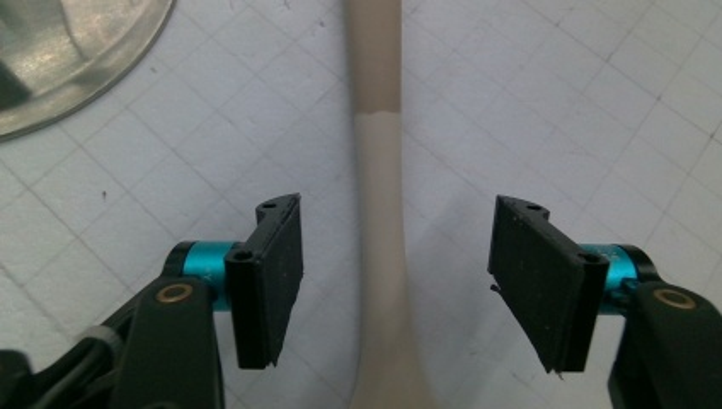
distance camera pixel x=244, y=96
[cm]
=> ~12.9 centimetres
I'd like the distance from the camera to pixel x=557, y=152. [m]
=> ~0.132 metres
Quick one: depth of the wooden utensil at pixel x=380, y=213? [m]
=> ~0.120 metres
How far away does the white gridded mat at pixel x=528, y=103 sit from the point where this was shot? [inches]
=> ~5.4 inches
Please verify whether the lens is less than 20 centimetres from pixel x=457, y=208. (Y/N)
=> Y
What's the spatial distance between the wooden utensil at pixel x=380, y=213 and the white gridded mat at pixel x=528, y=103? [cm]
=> ~7.1 centimetres
